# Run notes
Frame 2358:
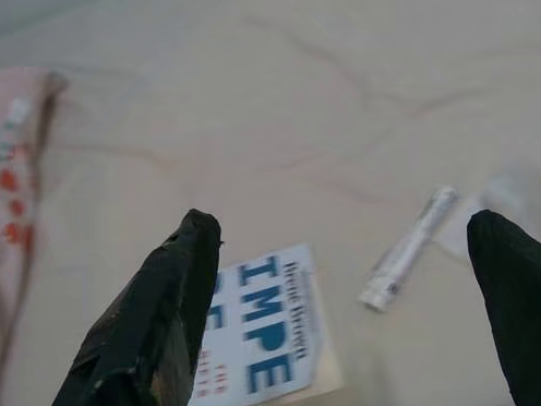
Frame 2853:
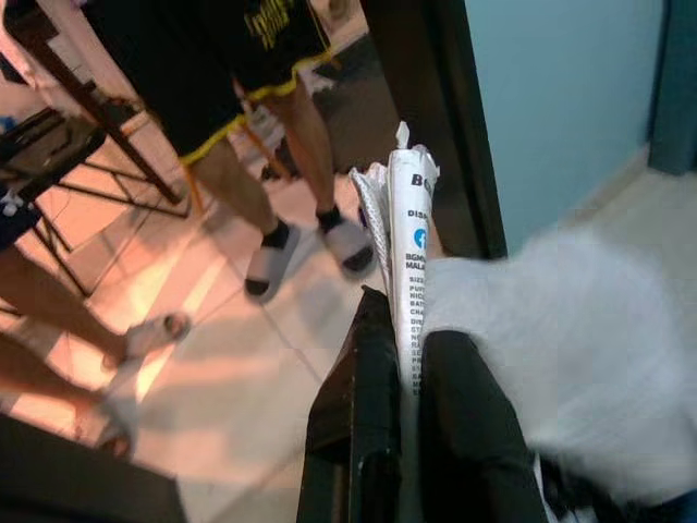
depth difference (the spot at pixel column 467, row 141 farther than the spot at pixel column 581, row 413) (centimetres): 56.2
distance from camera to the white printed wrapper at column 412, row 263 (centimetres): 9.7
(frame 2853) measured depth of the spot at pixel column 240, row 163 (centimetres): 87.4
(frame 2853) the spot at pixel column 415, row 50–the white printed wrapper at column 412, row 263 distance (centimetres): 59.0
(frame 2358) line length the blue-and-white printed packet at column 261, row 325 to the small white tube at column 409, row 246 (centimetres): 15.1
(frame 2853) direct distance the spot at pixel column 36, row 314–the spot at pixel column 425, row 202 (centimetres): 110.5
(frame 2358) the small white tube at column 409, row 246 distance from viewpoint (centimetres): 40.3
